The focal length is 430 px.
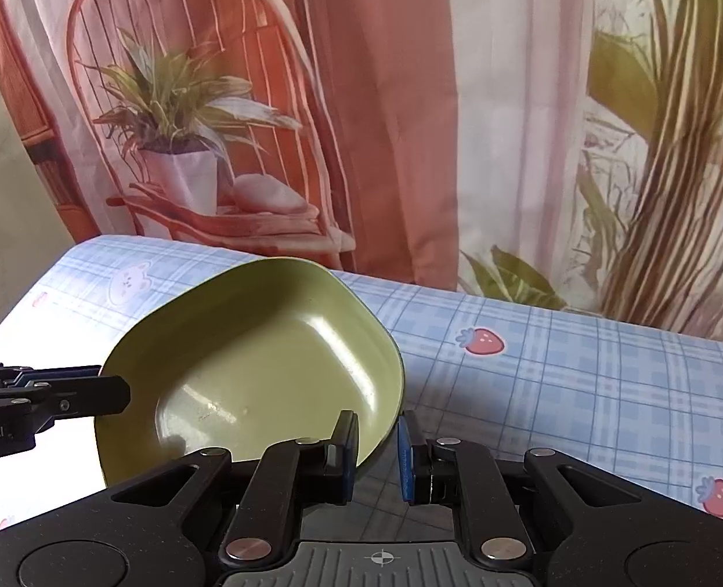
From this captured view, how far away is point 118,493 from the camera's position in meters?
0.065

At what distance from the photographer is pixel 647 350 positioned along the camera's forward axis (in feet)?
0.816

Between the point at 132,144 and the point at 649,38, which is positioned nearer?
the point at 649,38

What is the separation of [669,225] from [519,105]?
14.4cm

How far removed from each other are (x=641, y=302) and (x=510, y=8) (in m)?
0.259

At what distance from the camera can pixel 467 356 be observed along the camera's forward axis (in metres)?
0.268

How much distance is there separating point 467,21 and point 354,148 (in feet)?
0.499

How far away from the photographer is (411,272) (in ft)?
1.440

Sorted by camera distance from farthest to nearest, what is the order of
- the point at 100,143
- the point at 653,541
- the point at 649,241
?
the point at 100,143 → the point at 649,241 → the point at 653,541

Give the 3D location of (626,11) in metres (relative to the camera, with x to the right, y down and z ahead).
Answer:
(0.157, -0.174, 0.184)

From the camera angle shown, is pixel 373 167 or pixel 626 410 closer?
pixel 626 410

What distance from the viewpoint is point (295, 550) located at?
56mm

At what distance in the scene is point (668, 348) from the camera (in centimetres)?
24.7

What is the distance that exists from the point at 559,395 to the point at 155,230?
59.3 centimetres

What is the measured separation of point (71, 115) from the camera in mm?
517

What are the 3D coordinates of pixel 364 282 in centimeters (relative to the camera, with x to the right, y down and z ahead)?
(0.2, -0.9, 35.0)

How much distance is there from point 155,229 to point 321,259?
306 mm

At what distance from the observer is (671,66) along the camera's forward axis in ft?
0.625

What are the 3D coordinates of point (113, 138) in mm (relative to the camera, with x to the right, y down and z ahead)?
(-342, -218, 502)

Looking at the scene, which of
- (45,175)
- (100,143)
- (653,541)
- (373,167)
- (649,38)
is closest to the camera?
(653,541)

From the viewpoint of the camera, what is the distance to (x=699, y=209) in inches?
9.46

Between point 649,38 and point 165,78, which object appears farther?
point 165,78

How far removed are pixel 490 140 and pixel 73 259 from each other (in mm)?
478
